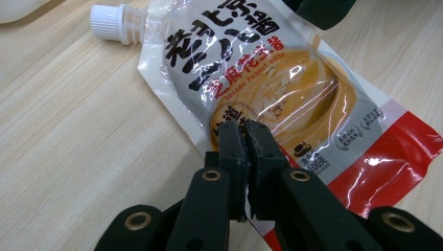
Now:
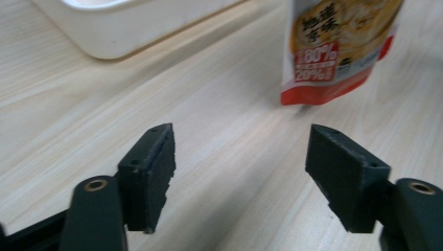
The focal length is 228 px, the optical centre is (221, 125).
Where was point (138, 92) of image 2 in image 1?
[54, 67]
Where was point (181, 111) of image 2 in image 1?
[115, 85]
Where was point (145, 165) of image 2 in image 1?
on the gripper
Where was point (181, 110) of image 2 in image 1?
[115, 84]
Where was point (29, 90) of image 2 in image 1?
out of view
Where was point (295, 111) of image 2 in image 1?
hidden
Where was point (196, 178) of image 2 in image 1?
[139, 175]
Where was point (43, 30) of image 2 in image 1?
out of view
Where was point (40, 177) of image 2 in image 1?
out of view
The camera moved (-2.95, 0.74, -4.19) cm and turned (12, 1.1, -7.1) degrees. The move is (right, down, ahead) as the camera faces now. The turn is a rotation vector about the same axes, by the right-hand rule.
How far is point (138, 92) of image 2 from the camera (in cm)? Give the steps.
In image 1: (54, 67)
Lens distortion: small
Corrected for the turn = (54, 67) rotated by (-12, -1.1, 7.1) degrees = (59, 96)
Disparity in x = 59 - 138 = -79 px
Pixels from centre = 59 - 221 = -162 px
Depth = (focal length * move right - pixels from centre * move ahead) / disparity = (228 * (-2.95) - (-162) * (-4.19)) / (-79) = (-672.6 - 678.78) / (-79) = -1351.38 / (-79) = 17.1 cm
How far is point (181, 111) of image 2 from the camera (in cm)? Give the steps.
In image 1: (115, 85)
Lens distortion: small
Corrected for the turn = (115, 85) rotated by (-12, -1.1, 7.1) degrees = (115, 120)
Disparity in x = 115 - 181 = -66 px
Pixels from centre = 115 - 221 = -106 px
Depth = (focal length * move right - pixels from centre * move ahead) / disparity = (228 * (-2.95) - (-106) * (-4.19)) / (-66) = (-672.6 - 444.14) / (-66) = -1116.74 / (-66) = 16.9 cm
